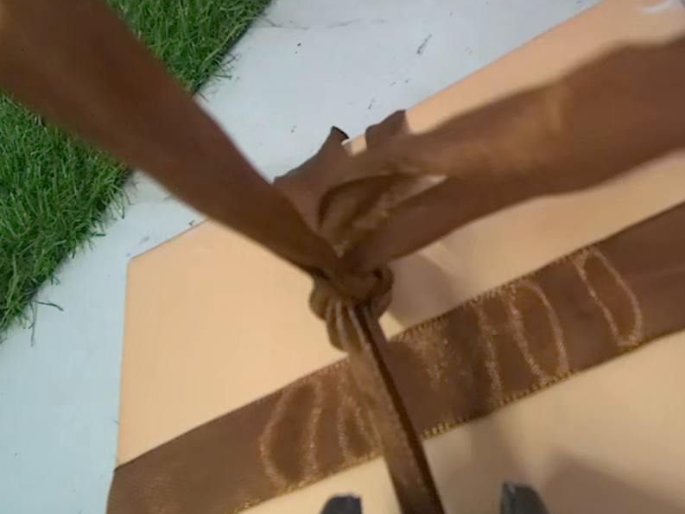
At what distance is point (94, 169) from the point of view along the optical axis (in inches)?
12.06

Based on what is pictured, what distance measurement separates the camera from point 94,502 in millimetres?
244

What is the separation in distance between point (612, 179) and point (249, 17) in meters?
0.24

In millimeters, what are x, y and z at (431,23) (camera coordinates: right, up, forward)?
(39, 95, 241)

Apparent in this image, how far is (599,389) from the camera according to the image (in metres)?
0.10

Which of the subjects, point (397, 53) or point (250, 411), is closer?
point (250, 411)

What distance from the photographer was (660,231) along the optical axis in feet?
0.34

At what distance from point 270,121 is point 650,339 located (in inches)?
8.08

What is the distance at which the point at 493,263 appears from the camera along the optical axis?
120mm

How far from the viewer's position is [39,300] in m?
0.30

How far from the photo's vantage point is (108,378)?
0.864ft

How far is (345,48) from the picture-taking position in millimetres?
262

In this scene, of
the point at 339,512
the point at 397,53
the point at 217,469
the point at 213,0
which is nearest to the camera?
the point at 339,512

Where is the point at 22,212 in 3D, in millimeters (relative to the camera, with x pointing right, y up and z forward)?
(-155, 22, 312)

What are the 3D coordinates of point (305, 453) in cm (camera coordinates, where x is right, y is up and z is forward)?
(-0.7, -3.8, 12.9)

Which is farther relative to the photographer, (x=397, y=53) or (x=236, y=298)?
(x=397, y=53)

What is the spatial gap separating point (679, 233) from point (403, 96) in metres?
0.15

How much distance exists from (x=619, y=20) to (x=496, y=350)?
76 mm

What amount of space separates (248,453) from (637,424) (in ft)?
0.27

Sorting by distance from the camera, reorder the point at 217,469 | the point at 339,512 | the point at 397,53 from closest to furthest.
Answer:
the point at 339,512 → the point at 217,469 → the point at 397,53

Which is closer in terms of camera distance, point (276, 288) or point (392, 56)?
point (276, 288)

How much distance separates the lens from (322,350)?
135 mm
